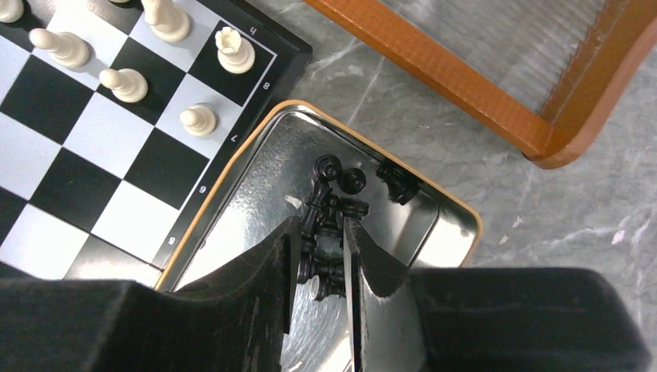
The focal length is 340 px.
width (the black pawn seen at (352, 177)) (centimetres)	1.5
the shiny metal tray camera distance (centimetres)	20.9
